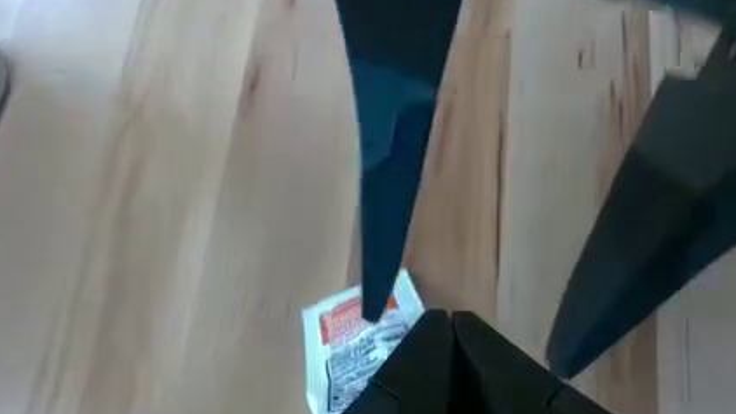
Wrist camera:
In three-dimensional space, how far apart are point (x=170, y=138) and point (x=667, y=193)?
Approximately 15.1 centimetres.

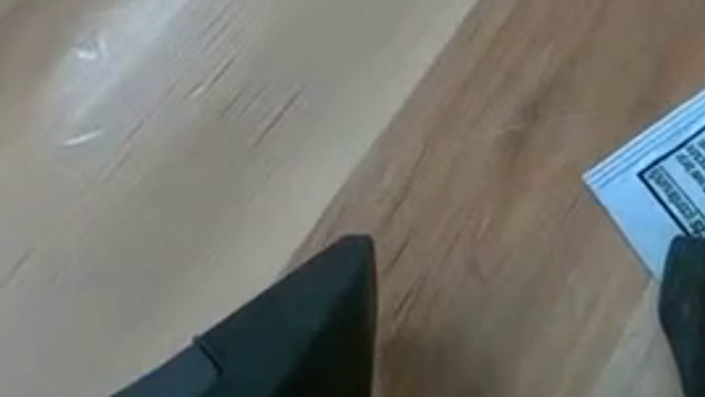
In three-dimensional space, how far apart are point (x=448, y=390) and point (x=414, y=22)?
Approximately 5.8 centimetres.

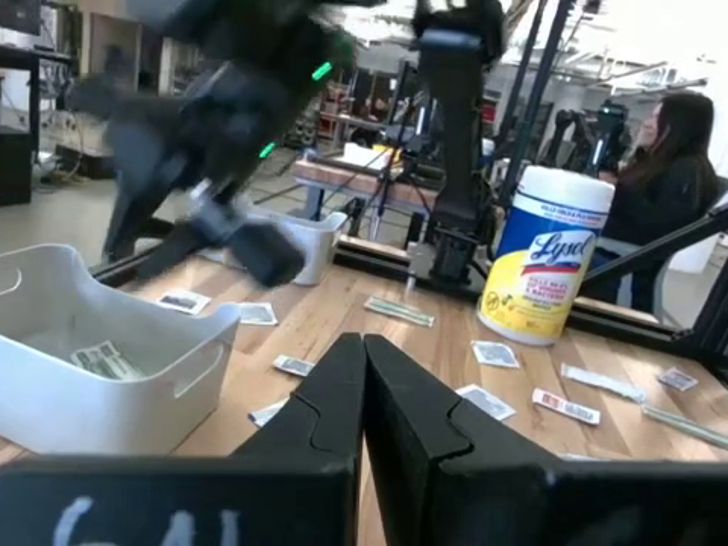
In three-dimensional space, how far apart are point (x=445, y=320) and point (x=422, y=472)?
Approximately 59.8 centimetres.

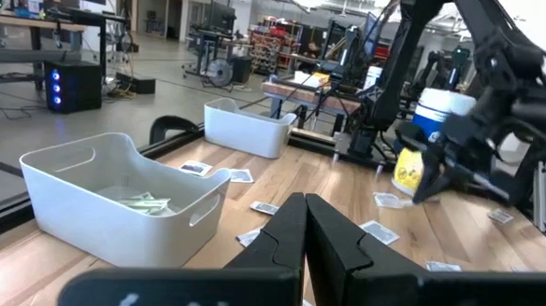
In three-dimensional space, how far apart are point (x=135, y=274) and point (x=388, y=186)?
Approximately 66.0 centimetres.

